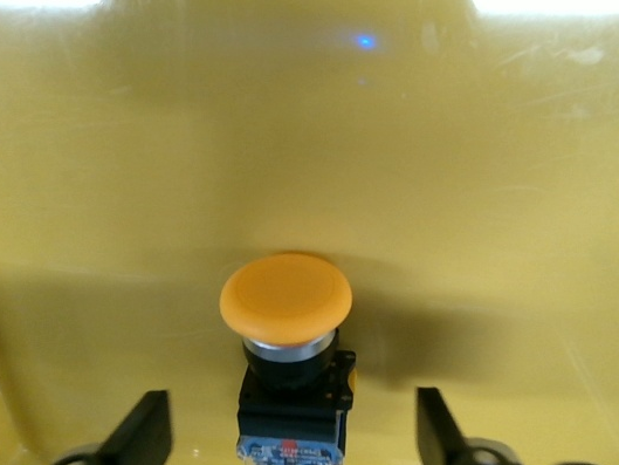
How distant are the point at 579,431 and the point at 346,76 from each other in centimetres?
15.4

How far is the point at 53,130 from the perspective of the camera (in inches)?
5.65

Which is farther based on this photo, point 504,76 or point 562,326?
point 562,326

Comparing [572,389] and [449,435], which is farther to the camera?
[572,389]

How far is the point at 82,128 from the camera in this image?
14.2 centimetres

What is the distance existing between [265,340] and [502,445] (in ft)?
0.365

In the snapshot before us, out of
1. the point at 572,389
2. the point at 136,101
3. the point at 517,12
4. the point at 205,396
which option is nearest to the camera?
the point at 517,12

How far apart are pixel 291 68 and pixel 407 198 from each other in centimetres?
5.0

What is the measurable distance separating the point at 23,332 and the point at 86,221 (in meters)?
0.063

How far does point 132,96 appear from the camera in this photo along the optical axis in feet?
0.443

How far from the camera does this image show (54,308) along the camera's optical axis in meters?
0.175

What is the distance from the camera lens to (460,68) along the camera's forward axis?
0.119 meters

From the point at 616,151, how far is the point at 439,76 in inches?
2.10

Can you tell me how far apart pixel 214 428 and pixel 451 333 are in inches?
4.22

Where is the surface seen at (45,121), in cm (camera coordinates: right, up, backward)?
(-8.2, 3.5, -14.2)

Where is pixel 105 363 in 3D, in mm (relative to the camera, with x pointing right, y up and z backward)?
(-82, -53, -184)

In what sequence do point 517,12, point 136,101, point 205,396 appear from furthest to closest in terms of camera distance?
point 205,396
point 136,101
point 517,12

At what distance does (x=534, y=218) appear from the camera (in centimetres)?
13.3

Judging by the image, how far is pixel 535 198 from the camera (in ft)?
0.428

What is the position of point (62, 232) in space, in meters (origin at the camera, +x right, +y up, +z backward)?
(-0.086, 0.000, -0.159)

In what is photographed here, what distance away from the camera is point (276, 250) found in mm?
151

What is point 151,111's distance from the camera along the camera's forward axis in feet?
0.448

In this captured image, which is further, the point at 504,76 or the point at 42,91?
the point at 42,91
